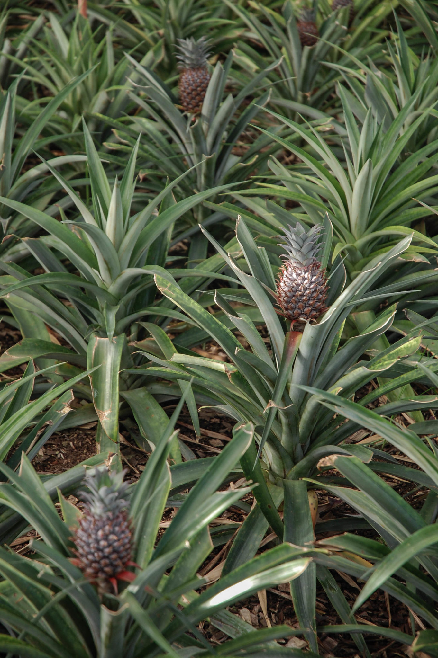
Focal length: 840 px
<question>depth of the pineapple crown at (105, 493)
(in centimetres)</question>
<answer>roughly 130.3 centimetres</answer>
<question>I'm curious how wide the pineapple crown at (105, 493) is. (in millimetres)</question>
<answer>roughly 77 millimetres</answer>
